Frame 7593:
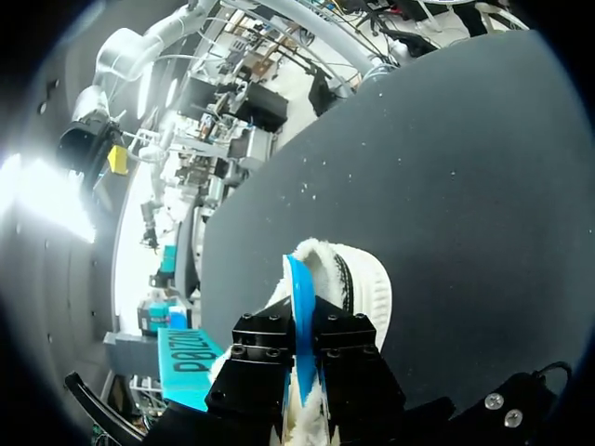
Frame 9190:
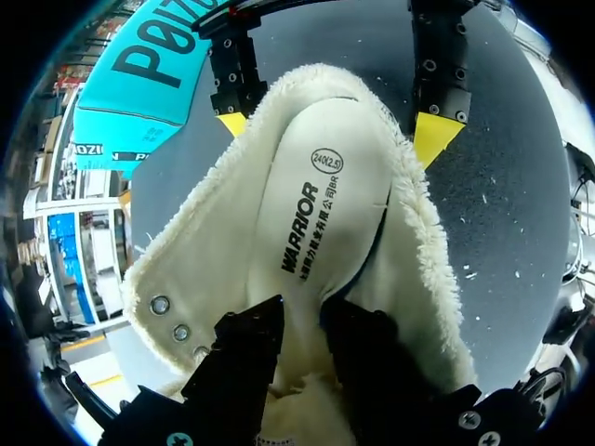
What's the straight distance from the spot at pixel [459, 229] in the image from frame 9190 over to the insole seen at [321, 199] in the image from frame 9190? Approximately 79 millimetres
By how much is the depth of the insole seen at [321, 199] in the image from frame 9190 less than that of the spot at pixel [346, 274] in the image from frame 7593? 22 millimetres
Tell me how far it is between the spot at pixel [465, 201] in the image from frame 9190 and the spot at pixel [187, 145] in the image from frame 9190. Approximately 262 millimetres
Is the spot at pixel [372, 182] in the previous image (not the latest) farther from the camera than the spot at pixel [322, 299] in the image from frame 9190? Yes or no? Yes
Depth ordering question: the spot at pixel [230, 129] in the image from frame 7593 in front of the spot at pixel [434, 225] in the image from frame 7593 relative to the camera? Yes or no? No
